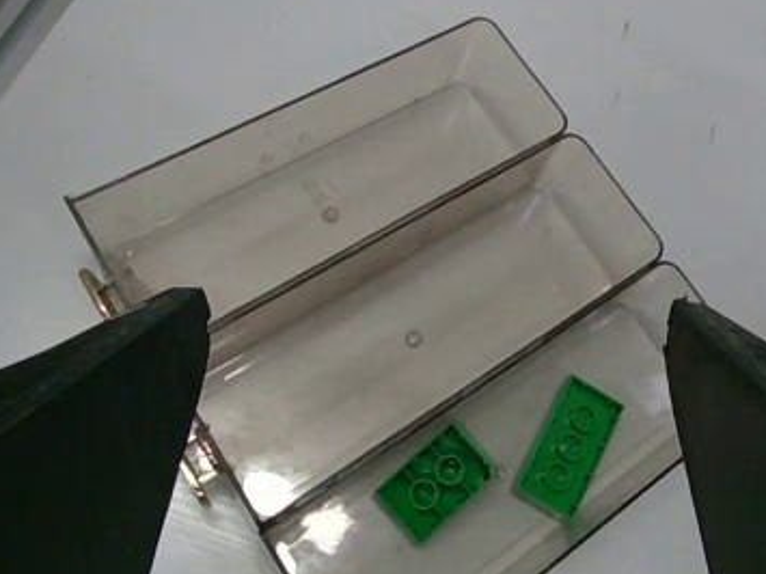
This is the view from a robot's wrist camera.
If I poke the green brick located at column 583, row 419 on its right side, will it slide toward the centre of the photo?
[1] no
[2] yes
2
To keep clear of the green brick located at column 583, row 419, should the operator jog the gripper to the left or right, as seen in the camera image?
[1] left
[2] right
1
